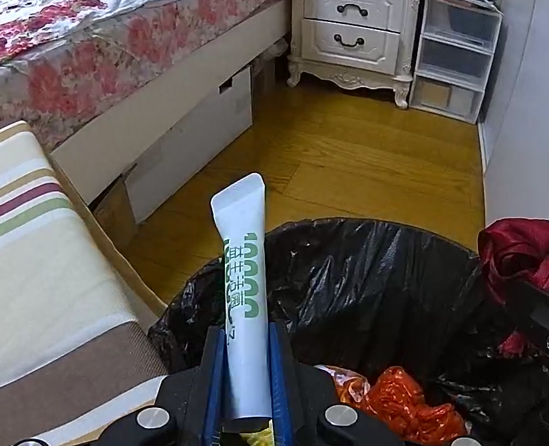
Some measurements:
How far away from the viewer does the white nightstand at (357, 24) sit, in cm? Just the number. 147.6
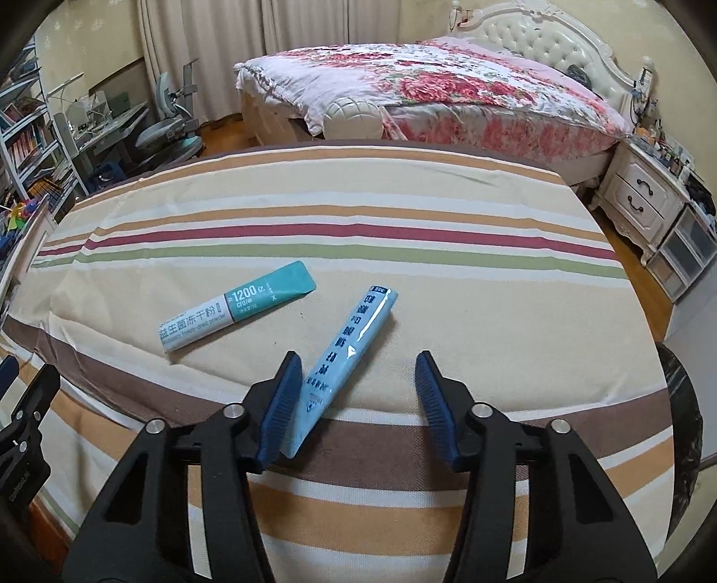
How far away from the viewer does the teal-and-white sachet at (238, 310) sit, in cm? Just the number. 13.6
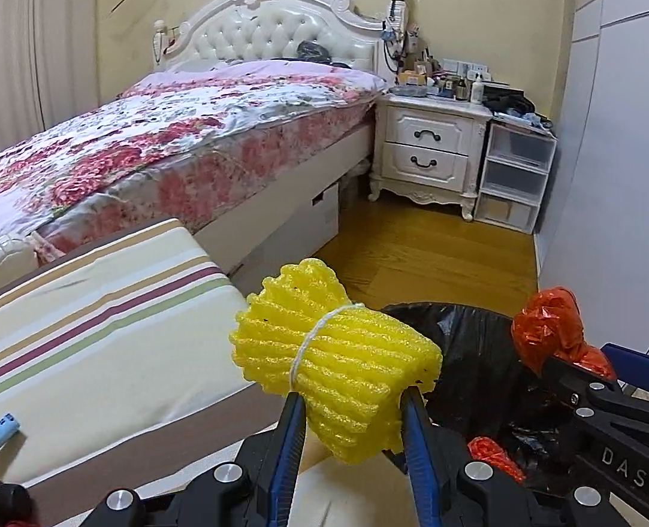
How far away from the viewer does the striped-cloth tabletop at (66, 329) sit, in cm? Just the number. 23.6
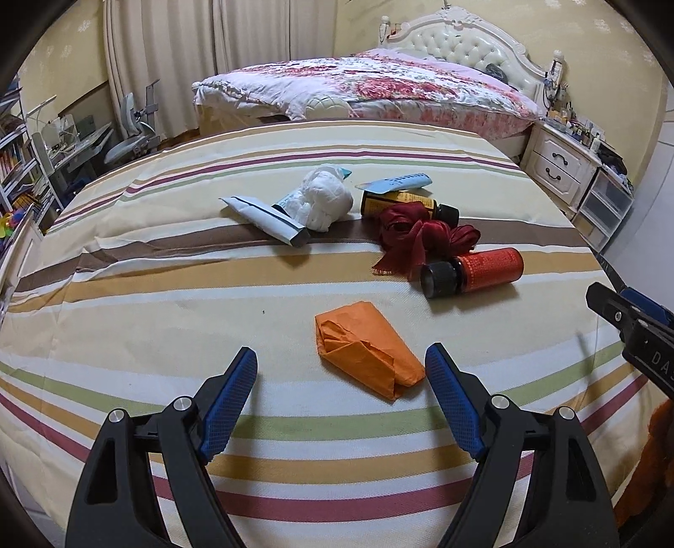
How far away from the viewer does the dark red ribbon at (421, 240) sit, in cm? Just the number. 14.6
